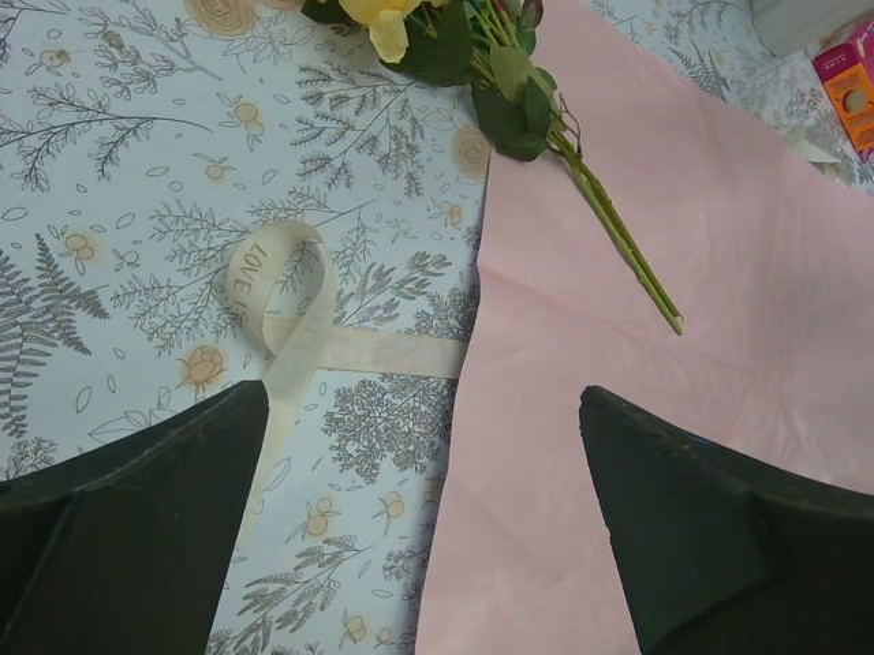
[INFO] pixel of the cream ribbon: x=313, y=336
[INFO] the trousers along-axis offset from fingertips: No trousers in view
